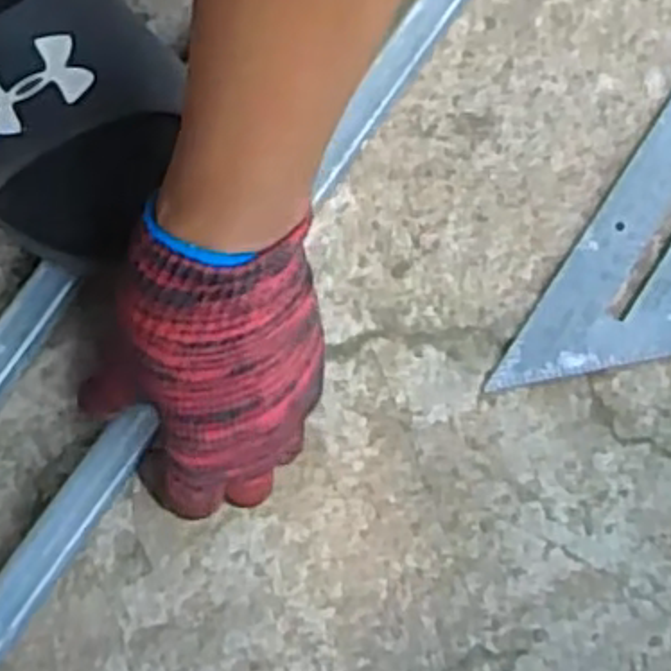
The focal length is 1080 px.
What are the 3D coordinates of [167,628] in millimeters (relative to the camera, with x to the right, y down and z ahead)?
(-76, 132, 499)

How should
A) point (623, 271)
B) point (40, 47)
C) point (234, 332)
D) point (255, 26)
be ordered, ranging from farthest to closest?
point (623, 271), point (40, 47), point (234, 332), point (255, 26)

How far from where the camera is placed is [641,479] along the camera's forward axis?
0.50 metres

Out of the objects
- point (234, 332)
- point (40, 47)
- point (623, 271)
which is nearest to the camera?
point (234, 332)

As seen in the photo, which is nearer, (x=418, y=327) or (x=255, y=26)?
(x=255, y=26)

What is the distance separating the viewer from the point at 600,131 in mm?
537

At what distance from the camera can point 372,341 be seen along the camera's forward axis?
1.714ft

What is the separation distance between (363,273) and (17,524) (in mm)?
202

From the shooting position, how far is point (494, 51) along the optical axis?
0.55 metres

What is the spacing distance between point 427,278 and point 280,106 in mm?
191

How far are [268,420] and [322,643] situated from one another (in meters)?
0.12

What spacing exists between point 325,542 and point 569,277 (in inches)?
6.77

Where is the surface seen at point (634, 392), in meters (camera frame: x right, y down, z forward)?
(0.142, 0.026, 0.513)

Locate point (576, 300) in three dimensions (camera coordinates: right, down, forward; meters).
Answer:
(0.116, -0.017, 0.517)

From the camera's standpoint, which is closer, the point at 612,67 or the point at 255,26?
the point at 255,26

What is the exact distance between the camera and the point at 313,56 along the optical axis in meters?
0.34

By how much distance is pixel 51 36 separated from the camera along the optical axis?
472mm

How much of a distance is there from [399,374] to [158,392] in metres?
0.13

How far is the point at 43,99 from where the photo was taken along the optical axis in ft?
1.56

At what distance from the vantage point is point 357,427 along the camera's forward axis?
514 mm

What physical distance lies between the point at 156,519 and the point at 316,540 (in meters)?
0.07

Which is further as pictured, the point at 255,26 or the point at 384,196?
the point at 384,196

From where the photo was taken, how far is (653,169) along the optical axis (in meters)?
0.53
